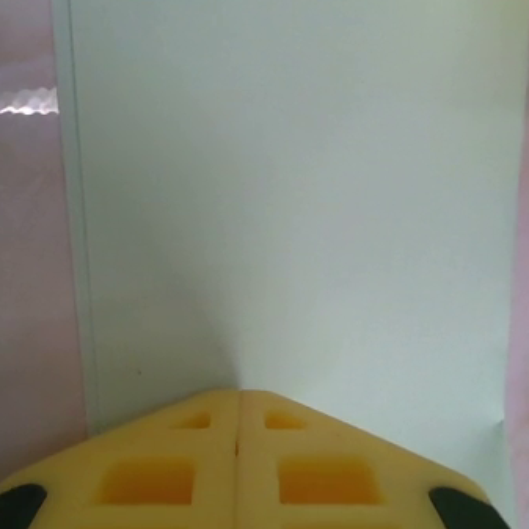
* **the paper at <289, 127> sideways distance from gripper:** Right 0.007 metres.
* **Image-frame vertical shift to point the gripper at the paper at <289, 127>:** Up.
* **fingertips to the paper at <289, 127> along approach axis:** 0.010 metres.
